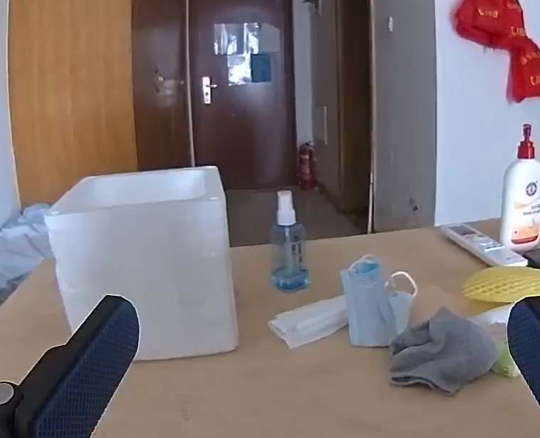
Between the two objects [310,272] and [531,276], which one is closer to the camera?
[531,276]

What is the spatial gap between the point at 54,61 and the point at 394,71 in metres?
1.657

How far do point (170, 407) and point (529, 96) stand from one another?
1.919m

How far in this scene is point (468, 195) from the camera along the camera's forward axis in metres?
1.844

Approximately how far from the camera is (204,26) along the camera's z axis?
3.913 meters

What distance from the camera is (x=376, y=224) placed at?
2653 millimetres

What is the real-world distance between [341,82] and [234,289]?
110.65 inches

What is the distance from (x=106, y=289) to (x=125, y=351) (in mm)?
316

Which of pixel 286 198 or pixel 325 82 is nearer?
pixel 286 198

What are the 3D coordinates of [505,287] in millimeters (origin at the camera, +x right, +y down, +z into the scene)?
(258, 82, 437)

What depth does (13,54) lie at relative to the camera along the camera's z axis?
1573mm

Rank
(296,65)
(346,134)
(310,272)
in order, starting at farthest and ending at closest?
(296,65) > (346,134) > (310,272)

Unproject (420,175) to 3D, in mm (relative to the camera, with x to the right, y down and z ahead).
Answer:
(698, -197, 1965)

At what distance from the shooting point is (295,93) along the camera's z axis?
13.725ft

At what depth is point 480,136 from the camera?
1769mm

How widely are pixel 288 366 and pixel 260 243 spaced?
98.99 inches

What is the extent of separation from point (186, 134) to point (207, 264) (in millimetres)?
3493

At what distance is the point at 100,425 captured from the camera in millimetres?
326

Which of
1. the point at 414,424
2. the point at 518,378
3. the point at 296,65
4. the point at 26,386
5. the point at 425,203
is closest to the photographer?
the point at 26,386

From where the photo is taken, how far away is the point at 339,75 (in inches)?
123.71

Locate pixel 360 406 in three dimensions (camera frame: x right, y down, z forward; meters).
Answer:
(0.072, 0.159, 0.343)

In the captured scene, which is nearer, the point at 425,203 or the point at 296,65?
the point at 425,203

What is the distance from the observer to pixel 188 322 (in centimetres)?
41.8
